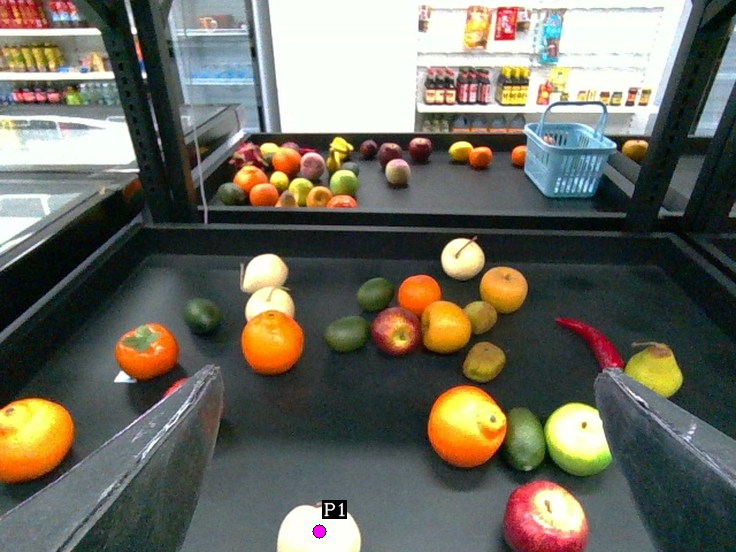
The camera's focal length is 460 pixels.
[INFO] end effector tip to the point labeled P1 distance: 41 centimetres
